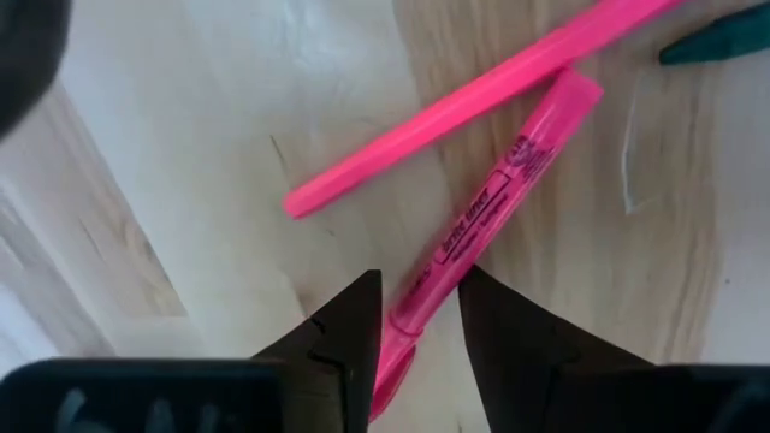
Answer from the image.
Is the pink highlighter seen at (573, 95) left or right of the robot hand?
right
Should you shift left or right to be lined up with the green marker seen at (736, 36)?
right
